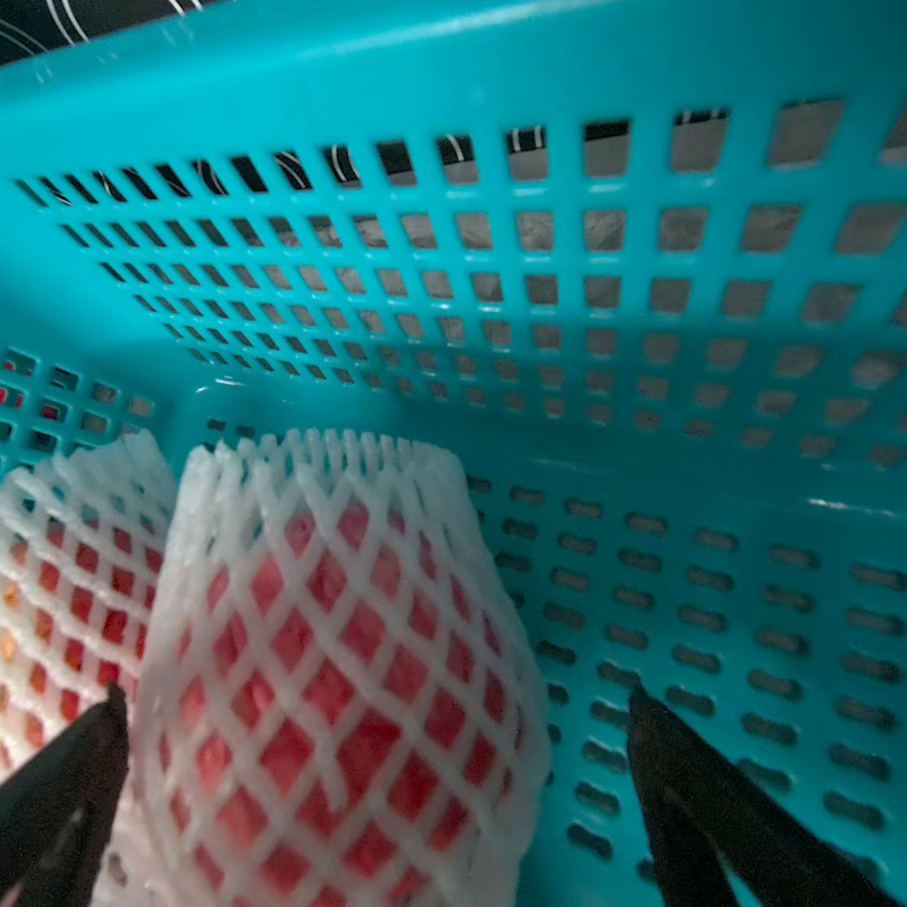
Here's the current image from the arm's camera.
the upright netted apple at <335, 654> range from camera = 0.08 m
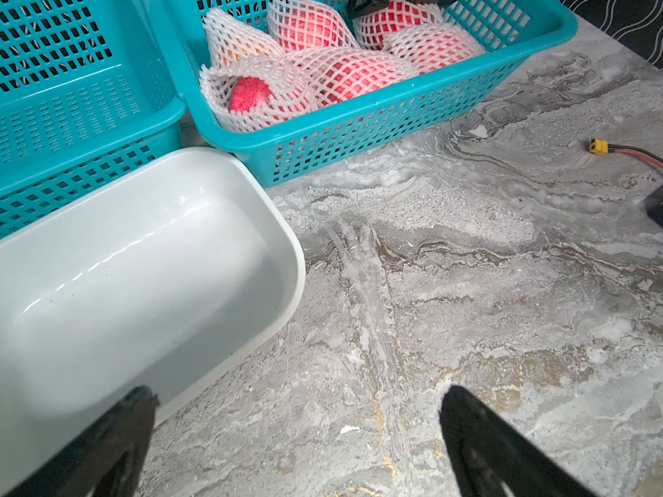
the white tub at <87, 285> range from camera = 0.26 m
